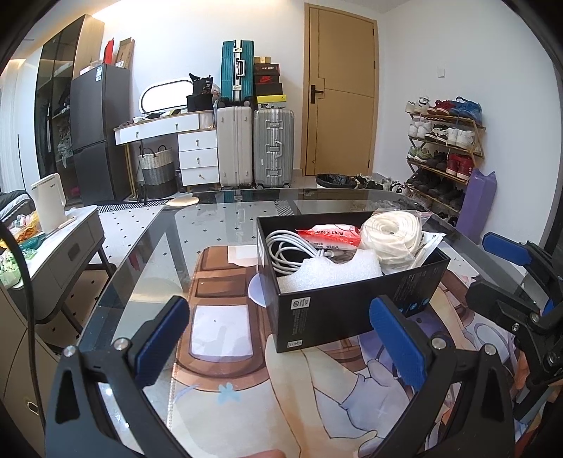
Work out which of point (428, 83) and point (176, 398) is closer to the camera. Answer in a sentence.
Answer:
Of point (428, 83) and point (176, 398), nearest the camera position is point (176, 398).
distance point (129, 91) and point (428, 83)
Measure in centimetres. Answer in a sentence.
Answer:
Taking depth into account, point (129, 91) and point (428, 83) are 296 cm apart.
Estimate the distance between the camera and point (359, 149). Measure in centimetres. Tell me briefly.
Answer:
Point (359, 149) lies at roughly 236 cm from the camera.
Work out how far point (180, 75) is from the camera's viewpoint. Measure in centimetres. Tell me briefly.
Answer:
Point (180, 75) sits 155 cm from the camera.
How far away does point (266, 334) sit from the point where this was shot? Measure in centimetres. Tell me briefly.
Answer:
The distance from the camera to point (266, 334) is 18 cm.
Depth estimate for point (129, 91), please. Measure in centimetres. Tell me briefly.
Answer:
Looking through the camera, point (129, 91) is about 148 cm away.
i need the depth for point (255, 153)
Measure in centimetres. Tell me briefly.
Answer:
The distance between the lens and point (255, 153) is 175 cm.
